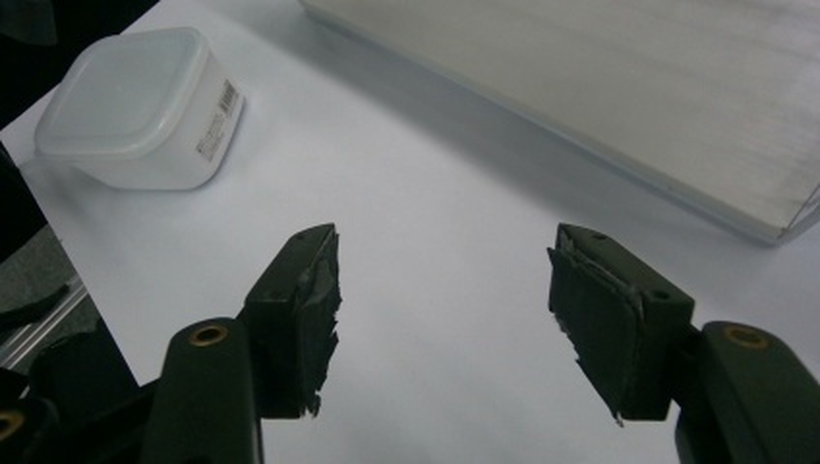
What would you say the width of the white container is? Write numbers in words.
thirteen centimetres
